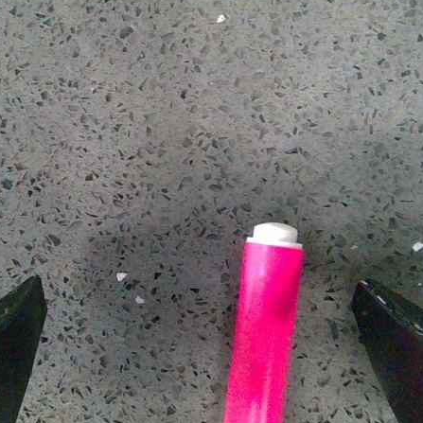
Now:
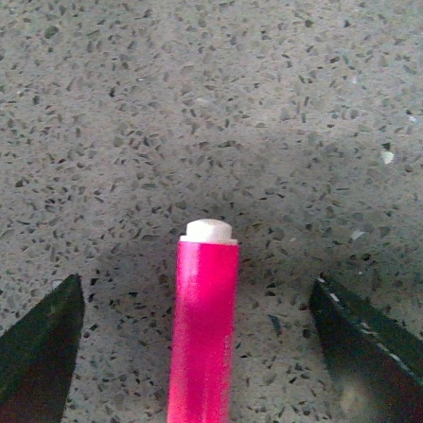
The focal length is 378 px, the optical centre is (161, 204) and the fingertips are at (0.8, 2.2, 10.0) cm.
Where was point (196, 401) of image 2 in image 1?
[256, 398]
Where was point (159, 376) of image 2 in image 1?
[216, 370]
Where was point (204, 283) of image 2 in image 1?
[270, 284]
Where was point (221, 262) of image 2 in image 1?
[288, 265]
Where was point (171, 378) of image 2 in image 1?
[231, 373]
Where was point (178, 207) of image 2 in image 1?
[243, 209]
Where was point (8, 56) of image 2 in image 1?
[82, 53]
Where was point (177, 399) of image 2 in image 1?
[236, 395]
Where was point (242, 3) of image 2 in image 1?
[316, 13]
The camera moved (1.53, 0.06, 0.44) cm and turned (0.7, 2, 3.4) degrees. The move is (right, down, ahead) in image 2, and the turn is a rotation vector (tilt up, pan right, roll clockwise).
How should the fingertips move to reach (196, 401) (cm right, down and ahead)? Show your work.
Same point in image 1: (256, 398)
Lens distortion: small
Corrected for the turn = (256, 398) rotated by (-0.7, -2, -3.4) degrees = (254, 397)
Shift in x = 254 - 196 = 58 px
Pixels from centre = 254 - 161 = 93 px
Depth = (focal length * move right - pixels from centre * move ahead) / shift = (378 * 1.53 - 93 * 0.44) / 58 = (578.34 - 40.92) / 58 = 537.42 / 58 = 9.3 cm
Right of the camera = (x - centre x) * depth / focal length = (196 - 161) * 9.3 / 378 = 0.9 cm
Down from the camera = (y - centre y) * depth / focal length = (401 - 204) * 9.3 / 378 = 4.8 cm
From the fingertips = (right, down, depth) - fingertips = (0.9, 4.8, 9.3) - (0.8, 2.2, 10.0) = (0.1, 2.6, -0.7) cm
Would the fingertips close on that exact spot? no
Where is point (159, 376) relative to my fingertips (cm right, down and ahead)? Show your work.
Same point in image 1: (216, 370)
Lens distortion: small
Corrected for the turn = (216, 370) rotated by (-0.7, -2, -3.4) degrees = (213, 372)
Shift in x = 213 - 159 = 54 px
Pixels from centre = 213 - 161 = 52 px
Depth = (focal length * move right - pixels from centre * move ahead) / shift = (378 * 1.53 - 52 * 0.44) / 54 = (578.34 - 22.88) / 54 = 555.46 / 54 = 10.3 cm
Right of the camera = (x - centre x) * depth / focal length = (159 - 161) * 10.3 / 378 = -0.1 cm
Down from the camera = (y - centre y) * depth / focal length = (376 - 204) * 10.3 / 378 = 4.7 cm
From the fingertips = (right, down, depth) - fingertips = (-0.1, 4.7, 10.3) - (0.8, 2.2, 10.0) = (-0.9, 2.5, 0.3) cm
Would the fingertips close on that exact spot? no
